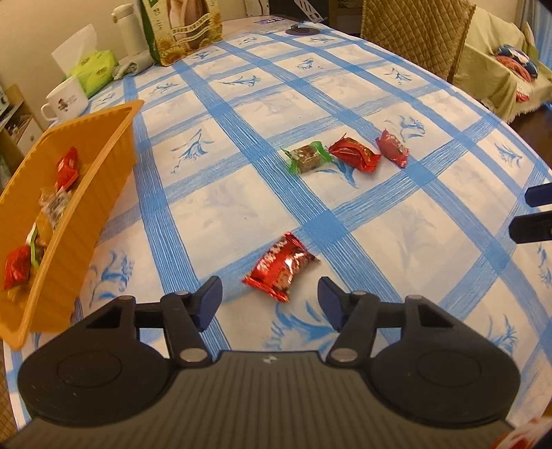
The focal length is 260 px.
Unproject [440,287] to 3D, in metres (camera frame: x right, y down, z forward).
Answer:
(0.128, 0.052, 0.157)

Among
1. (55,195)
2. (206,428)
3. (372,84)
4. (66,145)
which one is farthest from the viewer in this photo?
(372,84)

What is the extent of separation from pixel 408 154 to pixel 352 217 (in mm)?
109

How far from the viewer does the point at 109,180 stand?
8.47 inches

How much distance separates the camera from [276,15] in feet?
2.177

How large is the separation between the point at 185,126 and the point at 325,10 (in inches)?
40.14

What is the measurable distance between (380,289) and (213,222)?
0.465 feet

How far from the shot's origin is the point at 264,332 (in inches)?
6.23

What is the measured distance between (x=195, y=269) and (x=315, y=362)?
149 mm

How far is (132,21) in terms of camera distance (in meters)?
0.486

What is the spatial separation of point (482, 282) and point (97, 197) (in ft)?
1.127

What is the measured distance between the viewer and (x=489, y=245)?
0.167 meters

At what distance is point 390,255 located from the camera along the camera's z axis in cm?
17.8

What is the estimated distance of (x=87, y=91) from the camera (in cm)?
44.5

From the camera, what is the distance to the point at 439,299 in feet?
0.501

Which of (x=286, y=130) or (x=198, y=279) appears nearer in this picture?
(x=198, y=279)

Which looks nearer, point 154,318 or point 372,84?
point 154,318

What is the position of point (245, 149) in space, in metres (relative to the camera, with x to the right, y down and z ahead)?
(-0.025, -0.073, 0.261)

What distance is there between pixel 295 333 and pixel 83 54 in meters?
0.734

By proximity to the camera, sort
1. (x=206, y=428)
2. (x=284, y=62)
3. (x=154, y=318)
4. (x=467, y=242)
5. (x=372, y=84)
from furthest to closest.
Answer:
(x=284, y=62)
(x=372, y=84)
(x=467, y=242)
(x=154, y=318)
(x=206, y=428)

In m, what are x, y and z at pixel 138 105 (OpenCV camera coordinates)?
(-0.141, -0.122, 0.232)

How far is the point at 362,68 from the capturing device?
0.363m

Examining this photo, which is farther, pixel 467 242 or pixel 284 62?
pixel 284 62
